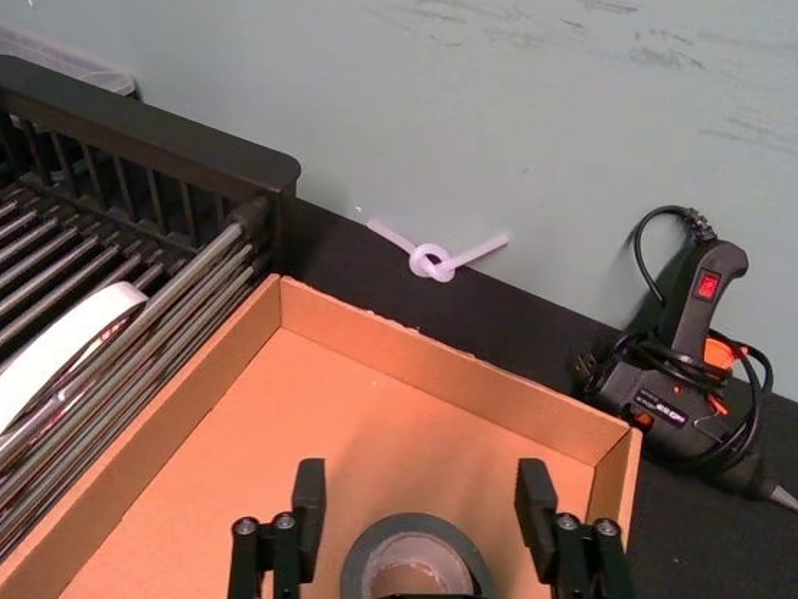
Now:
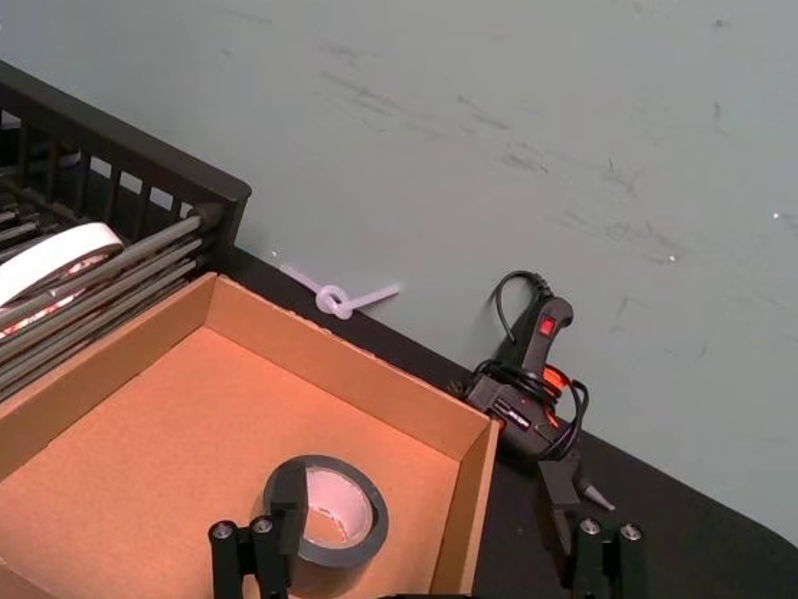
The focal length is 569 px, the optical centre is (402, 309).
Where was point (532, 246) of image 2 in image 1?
[682, 173]
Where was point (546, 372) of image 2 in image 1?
[709, 345]
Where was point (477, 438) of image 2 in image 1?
[614, 445]
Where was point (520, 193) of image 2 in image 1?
[660, 102]
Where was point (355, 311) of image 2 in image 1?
[458, 270]
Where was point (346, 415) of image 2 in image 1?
[450, 422]
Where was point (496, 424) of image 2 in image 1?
[637, 431]
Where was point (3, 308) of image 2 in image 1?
[6, 431]
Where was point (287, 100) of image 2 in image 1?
[333, 25]
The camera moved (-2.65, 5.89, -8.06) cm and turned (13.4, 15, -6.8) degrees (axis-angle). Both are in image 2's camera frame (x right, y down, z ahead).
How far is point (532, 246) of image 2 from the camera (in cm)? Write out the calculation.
In image 1: (682, 173)
Lens distortion: small
Without the rotation = (682, 173) rotated by (-13.4, -15, 6.8) degrees = (516, 337)
Parallax in y = 337 − 246 = 91 px
Pixels from centre = 337 − 309 = 28 px
Depth = (focal length × move down − pixels from centre × move ahead) ÷ parallax = (569 × 5.89 − 28 × (-8.06)) ÷ 91 = (3351.41 − (-225.68)) ÷ 91 = 3577.09 ÷ 91 = 39.3 cm
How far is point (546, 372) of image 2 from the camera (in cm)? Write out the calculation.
In image 1: (709, 345)
Lens distortion: small
Without the rotation = (709, 345) rotated by (-13.4, -15, 6.8) degrees = (533, 500)
Parallax in y = 500 − 372 = 128 px
Pixels from centre = 500 − 309 = 191 px
Depth = (focal length × move down − pixels from centre × move ahead) ÷ parallax = (569 × 5.89 − 191 × (-8.06)) ÷ 128 = (3351.41 − (-1539.46)) ÷ 128 = 4890.87 ÷ 128 = 38.2 cm
